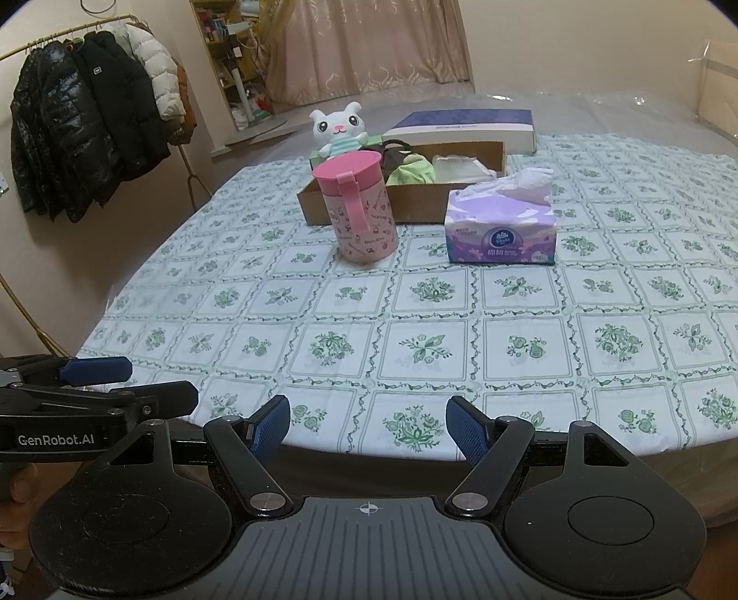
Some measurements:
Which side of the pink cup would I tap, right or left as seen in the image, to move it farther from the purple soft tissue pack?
right
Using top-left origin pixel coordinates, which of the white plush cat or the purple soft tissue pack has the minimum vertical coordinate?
the white plush cat
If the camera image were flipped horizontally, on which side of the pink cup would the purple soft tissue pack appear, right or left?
left
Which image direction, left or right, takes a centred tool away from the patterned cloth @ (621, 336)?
left
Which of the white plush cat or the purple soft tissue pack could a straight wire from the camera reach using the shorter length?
the purple soft tissue pack
